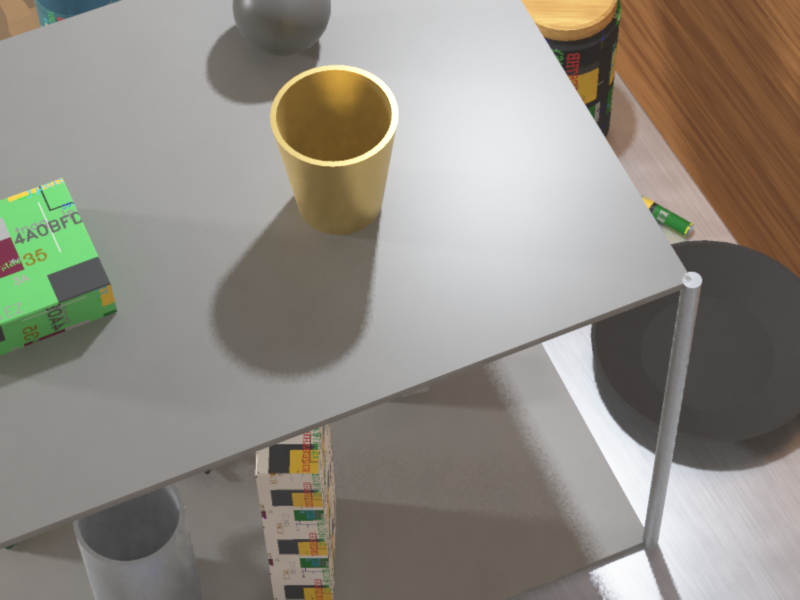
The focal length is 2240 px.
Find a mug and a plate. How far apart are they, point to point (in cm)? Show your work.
Mug: at (136, 540), depth ≈ 144.9 cm
Plate: at (725, 351), depth ≈ 154.8 cm
Difference in the image plane ≈ 41.3 cm
Depth difference = 154.8 - 144.9 = 9.9 cm
Straight-line distance = √(difference in the image plane² + depth difference²) = √(41.3² + 9.9²) = 42.5 cm
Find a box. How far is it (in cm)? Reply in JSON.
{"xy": [299, 515], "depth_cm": 133.1}
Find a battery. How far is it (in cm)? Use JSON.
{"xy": [669, 218], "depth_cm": 160.4}
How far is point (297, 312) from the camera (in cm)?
120.7
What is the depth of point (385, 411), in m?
1.52
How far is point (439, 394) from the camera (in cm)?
153.2
